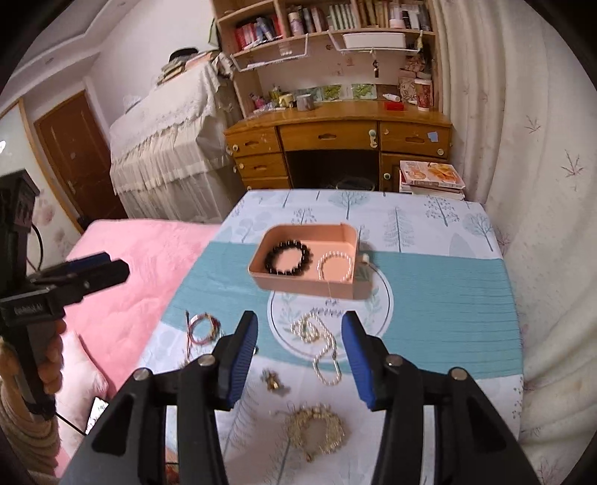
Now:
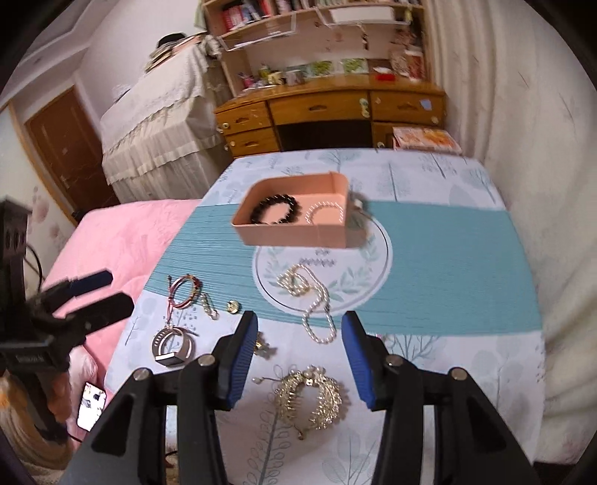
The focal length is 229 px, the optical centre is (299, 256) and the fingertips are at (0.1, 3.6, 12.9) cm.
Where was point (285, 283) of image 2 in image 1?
[298, 331]
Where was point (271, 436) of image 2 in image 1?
[284, 459]
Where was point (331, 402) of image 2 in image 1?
[335, 433]
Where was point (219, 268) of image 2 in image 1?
[236, 309]
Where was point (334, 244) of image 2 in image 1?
[343, 294]
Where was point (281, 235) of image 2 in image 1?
[294, 286]
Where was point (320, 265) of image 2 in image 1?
[329, 315]
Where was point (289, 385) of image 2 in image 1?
[301, 418]
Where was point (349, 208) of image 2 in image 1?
[357, 262]
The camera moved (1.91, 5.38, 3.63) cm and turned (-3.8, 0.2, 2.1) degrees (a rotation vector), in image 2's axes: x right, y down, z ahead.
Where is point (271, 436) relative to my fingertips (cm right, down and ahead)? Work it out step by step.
In image 1: (284, 459)
Lens distortion: too large to triangulate
Depth by eye ≈ 18.7 cm
Right of the camera ≈ -2.9 cm
Down from the camera ≈ 19.2 cm
Offset = (right, down, depth) - fingertips = (-2.9, 19.2, 18.7) - (0.1, 3.6, 12.9) = (-3.0, 15.6, 5.8) cm
Between the fingers? no
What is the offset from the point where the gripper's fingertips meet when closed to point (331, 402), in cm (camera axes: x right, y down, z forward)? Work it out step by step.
In image 1: (335, 433)
Lens distortion: too large to triangulate
Depth by eye ≈ 19.4 cm
Right of the camera ≈ 3.3 cm
Down from the camera ≈ 14.6 cm
Offset = (right, down, depth) - fingertips = (3.3, 14.6, 19.4) - (0.1, 3.6, 12.9) = (3.2, 11.0, 6.5) cm
Between the fingers? no
